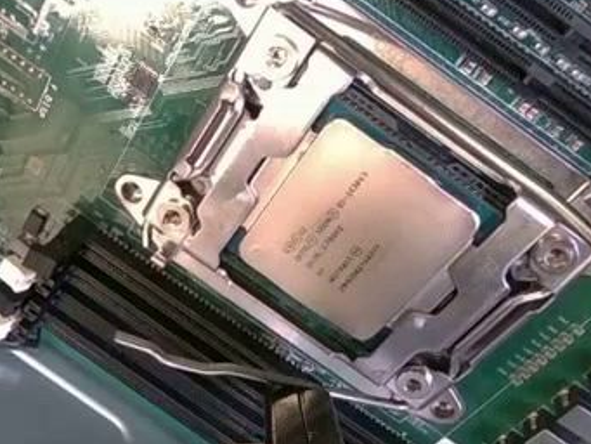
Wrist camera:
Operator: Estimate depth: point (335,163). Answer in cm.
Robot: 14.1 cm.
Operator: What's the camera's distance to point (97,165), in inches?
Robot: 6.4 in.
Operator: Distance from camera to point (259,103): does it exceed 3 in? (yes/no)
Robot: Yes.
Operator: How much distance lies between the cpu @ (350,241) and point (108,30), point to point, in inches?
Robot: 2.8 in.
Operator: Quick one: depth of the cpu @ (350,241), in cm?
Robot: 14.8 cm.
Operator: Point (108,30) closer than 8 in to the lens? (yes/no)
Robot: Yes.
